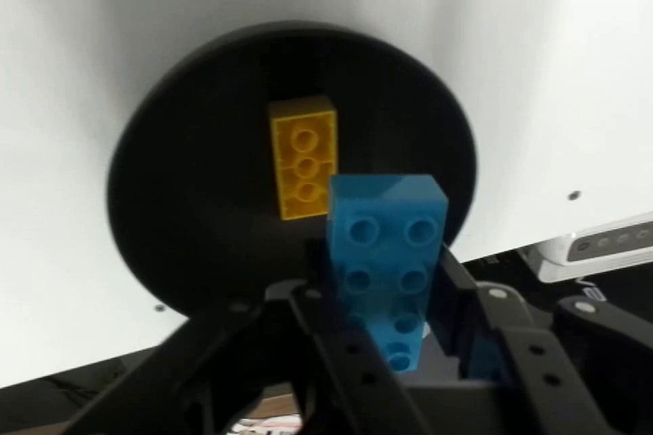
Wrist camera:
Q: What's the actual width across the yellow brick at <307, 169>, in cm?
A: I'd say 3.1 cm.
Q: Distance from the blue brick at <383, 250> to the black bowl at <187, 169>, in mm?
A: 148 mm or so.
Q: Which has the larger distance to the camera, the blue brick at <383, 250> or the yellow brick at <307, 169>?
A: I'd go with the yellow brick.
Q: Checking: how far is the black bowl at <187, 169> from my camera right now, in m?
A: Close to 0.262 m.
